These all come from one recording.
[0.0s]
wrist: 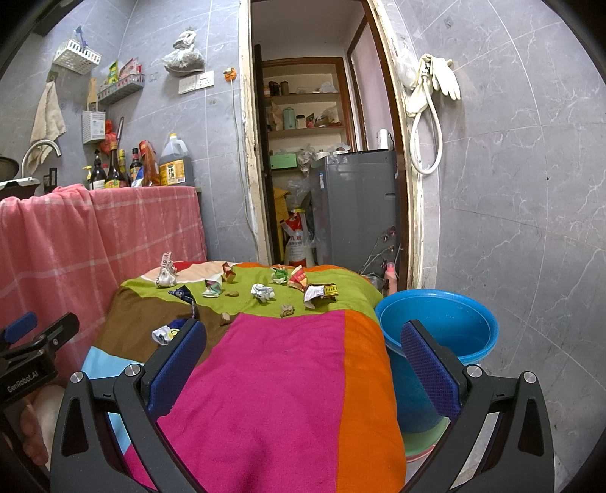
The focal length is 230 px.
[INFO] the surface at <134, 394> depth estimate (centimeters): 5
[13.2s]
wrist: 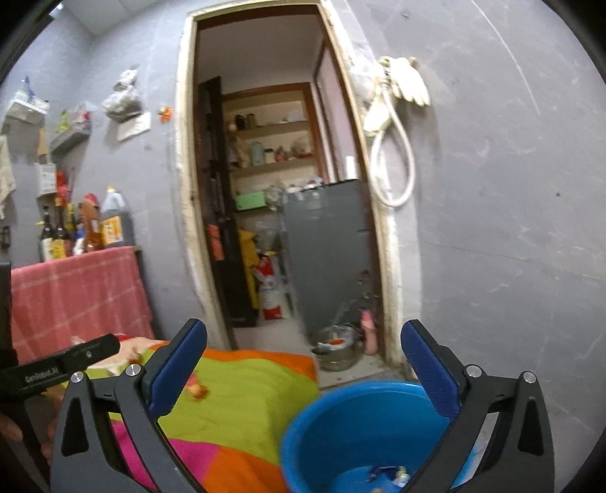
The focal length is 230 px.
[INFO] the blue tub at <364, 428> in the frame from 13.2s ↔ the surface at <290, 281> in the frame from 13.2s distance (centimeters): 119
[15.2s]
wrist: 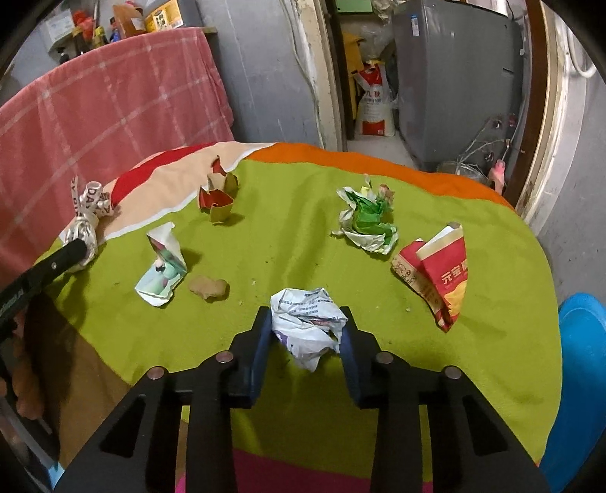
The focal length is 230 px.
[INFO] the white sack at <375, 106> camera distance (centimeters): 116
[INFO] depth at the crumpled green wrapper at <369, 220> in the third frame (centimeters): 14
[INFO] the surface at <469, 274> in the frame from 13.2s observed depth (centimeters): 55
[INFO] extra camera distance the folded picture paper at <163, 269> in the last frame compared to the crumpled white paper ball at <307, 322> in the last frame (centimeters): 4
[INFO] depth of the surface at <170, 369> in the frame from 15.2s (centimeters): 11
